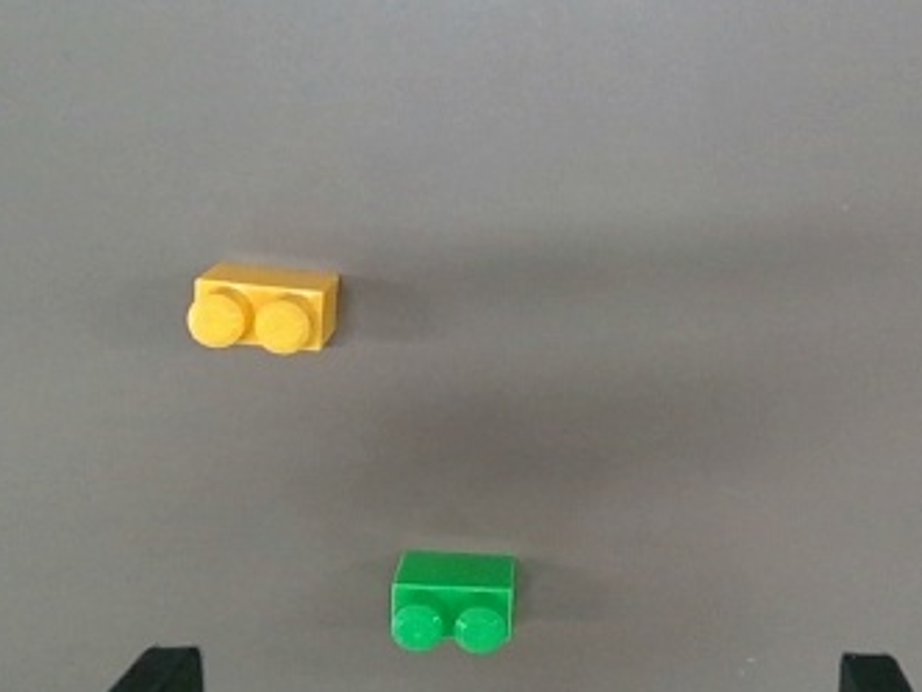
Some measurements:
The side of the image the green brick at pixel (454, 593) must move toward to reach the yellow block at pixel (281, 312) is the left.
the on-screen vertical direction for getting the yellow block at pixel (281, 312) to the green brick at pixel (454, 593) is down
